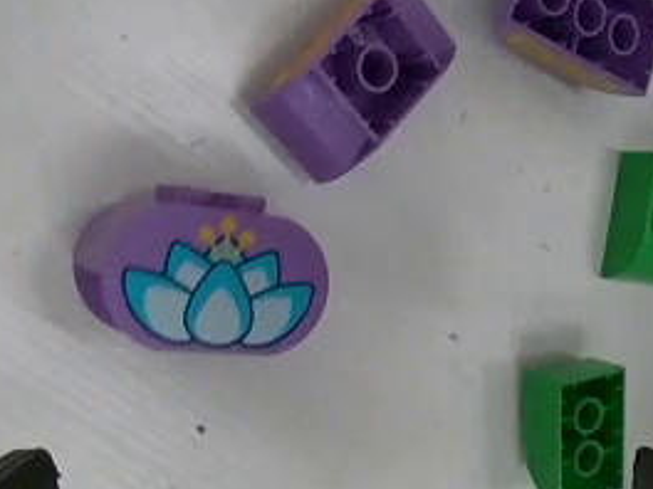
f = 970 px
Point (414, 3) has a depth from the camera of 11.4 inches.
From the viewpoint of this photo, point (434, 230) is 12.7 inches away.
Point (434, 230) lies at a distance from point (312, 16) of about 3.1 inches.
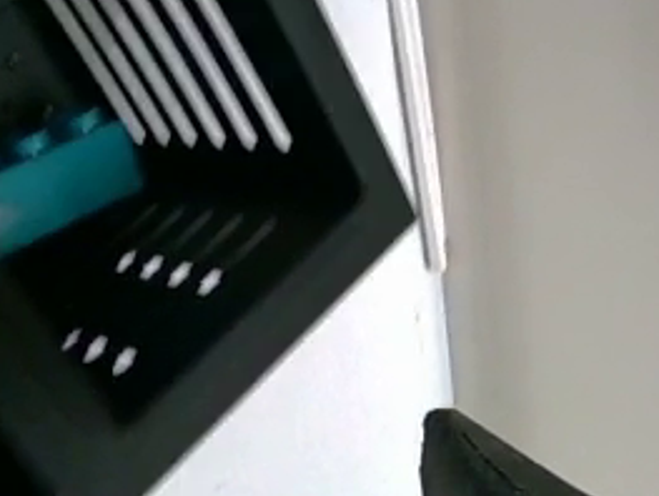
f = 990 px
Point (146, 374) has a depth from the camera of 7.7 inches.
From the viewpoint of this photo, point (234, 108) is 9.0 inches away.
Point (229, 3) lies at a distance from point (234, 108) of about 1.2 inches.
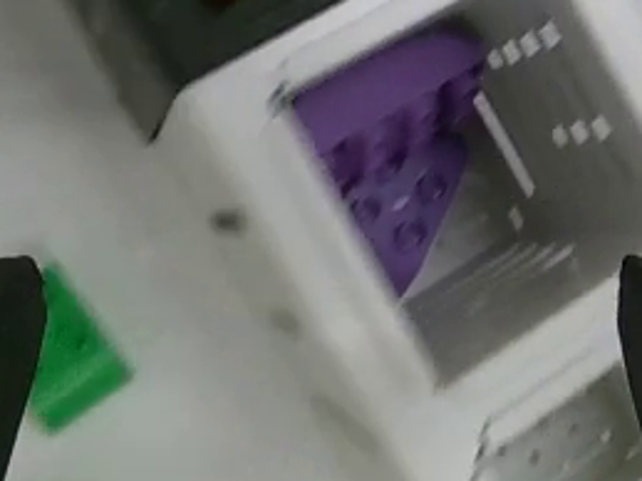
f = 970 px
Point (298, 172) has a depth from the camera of 8.3 inches.
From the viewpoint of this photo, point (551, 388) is 8.7 inches away.
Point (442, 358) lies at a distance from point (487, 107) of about 4.1 inches.
